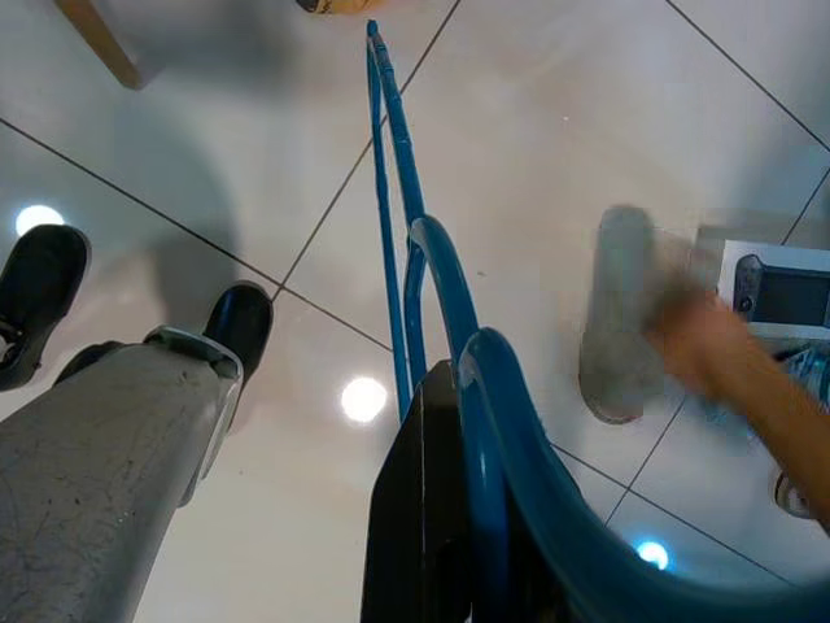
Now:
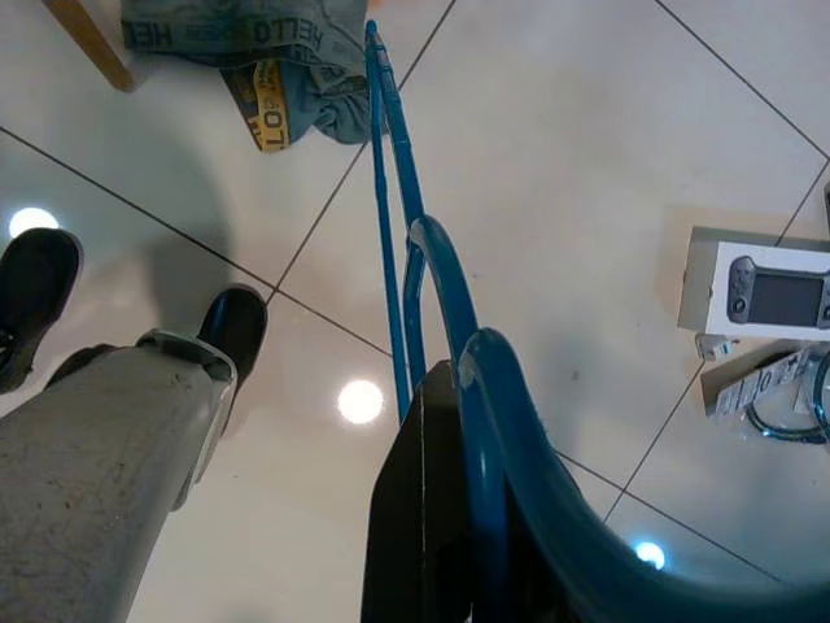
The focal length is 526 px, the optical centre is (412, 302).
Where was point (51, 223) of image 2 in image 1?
[59, 220]
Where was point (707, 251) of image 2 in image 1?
[713, 249]
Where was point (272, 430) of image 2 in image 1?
[278, 426]
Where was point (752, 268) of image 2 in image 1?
[759, 266]
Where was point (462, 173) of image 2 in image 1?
[467, 171]
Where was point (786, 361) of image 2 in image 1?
[792, 360]
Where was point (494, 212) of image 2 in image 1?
[500, 210]
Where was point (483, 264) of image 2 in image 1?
[488, 262]
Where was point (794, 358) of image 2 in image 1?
[800, 357]
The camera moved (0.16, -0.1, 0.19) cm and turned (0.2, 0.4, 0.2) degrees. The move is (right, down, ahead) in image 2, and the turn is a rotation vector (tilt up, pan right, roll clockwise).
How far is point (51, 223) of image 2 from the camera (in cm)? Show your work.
In image 1: (59, 220)
Lens distortion: small
With the camera's turn undone = (59, 220) rotated by (-0.2, -0.4, -0.2) degrees = (54, 223)
Parallax in x = 54 − 51 = 3 px, too small to triangulate
Depth by eye ≈ 58.7 cm
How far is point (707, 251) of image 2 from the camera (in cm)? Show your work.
In image 1: (713, 249)
Lens distortion: small
With the camera's turn undone = (713, 249) rotated by (-0.2, -0.4, -0.2) degrees = (708, 250)
Parallax in x = 708 − 707 = 1 px, too small to triangulate
Depth by eye ≈ 71.6 cm
